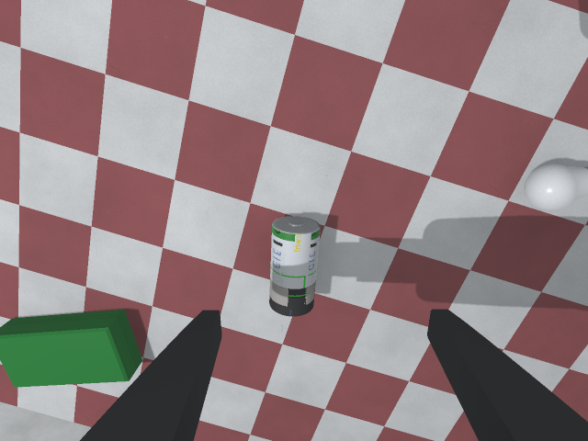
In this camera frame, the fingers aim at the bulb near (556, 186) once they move up.
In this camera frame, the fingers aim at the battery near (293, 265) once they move up.
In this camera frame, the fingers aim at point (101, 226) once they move up.
